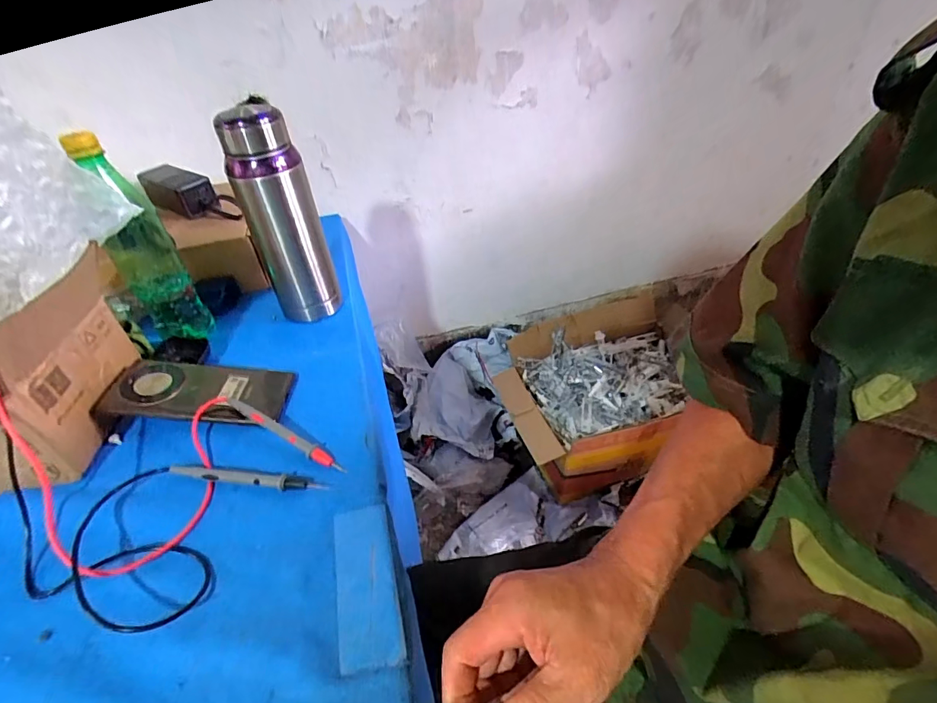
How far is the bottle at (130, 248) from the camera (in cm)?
51.1
